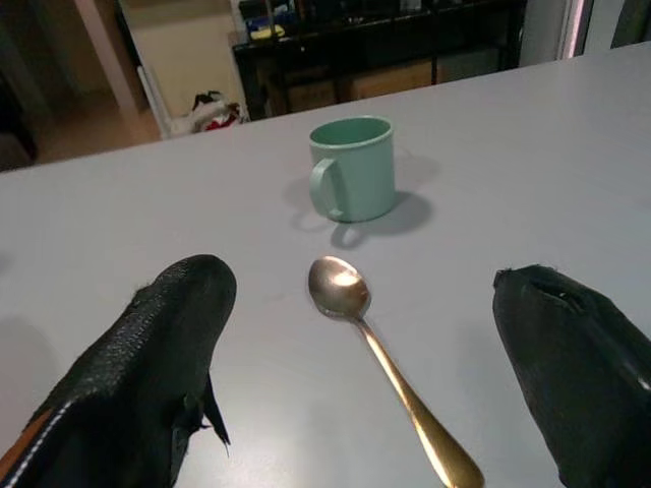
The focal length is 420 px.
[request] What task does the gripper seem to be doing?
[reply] Probably picking up a spoon
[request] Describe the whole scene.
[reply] Two dark gripper fingers reach in from the left and right over a smooth, light grey table. A gold-coloured spoon lies between them, with a mint green mug standing behind it. Beyond the table are a dark shelf or stand, a pale wall and a patch of brownish floor.
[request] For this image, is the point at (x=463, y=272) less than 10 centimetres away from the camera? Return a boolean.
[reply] False
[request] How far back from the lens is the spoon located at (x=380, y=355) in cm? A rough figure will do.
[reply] ~25 centimetres.
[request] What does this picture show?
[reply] A gripper with two black fingers is held over a pale table with a gold-coloured spoon and a light green mug on it.
